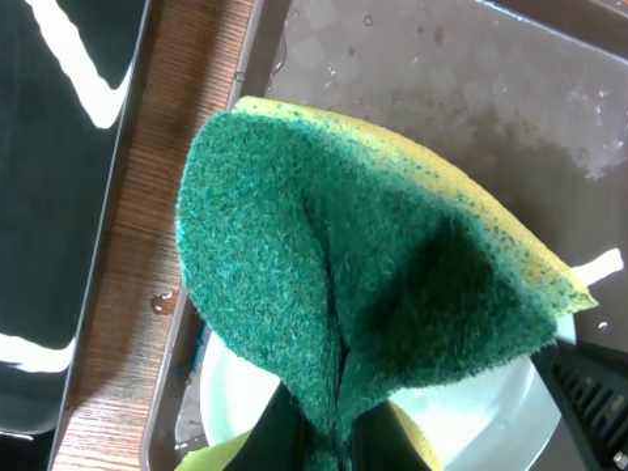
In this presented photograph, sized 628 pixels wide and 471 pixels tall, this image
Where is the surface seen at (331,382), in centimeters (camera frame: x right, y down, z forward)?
(0.3, 2.6, 7.5)

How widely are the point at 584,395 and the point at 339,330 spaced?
0.601ft

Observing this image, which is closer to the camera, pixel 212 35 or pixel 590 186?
pixel 212 35

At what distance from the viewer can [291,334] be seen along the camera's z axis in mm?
77

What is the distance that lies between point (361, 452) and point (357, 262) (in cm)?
3.2

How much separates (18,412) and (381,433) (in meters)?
0.217

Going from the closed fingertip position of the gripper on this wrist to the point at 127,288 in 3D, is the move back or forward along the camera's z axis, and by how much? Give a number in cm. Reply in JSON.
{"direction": "forward", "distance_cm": 10.7}

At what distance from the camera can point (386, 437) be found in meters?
0.063

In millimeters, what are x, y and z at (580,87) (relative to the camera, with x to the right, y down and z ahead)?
(130, -72, 200)

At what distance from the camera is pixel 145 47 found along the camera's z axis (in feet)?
0.584

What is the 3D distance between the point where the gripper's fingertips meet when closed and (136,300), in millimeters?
139

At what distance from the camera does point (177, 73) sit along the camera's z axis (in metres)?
0.184

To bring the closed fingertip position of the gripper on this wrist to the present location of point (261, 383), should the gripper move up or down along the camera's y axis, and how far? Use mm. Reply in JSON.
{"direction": "down", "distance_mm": 40}

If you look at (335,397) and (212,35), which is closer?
(335,397)

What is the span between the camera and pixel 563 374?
204 millimetres

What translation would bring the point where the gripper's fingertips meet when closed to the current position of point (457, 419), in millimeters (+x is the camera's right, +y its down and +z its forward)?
(76, 67, 134)

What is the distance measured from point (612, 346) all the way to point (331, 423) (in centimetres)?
23.6

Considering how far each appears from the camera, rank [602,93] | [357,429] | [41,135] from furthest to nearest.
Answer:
[602,93] → [41,135] → [357,429]

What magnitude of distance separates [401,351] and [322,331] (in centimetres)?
1.4

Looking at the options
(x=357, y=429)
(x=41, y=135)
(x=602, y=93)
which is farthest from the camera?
(x=602, y=93)

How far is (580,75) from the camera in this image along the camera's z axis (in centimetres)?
19.9

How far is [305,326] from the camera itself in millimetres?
77

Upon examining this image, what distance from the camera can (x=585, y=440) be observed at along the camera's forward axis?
7.37 inches

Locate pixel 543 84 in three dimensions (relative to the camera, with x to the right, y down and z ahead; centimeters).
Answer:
(11.0, -7.3, 19.8)

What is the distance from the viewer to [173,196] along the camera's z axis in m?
0.195

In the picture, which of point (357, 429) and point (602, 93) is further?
point (602, 93)

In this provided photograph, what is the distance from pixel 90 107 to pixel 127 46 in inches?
1.18
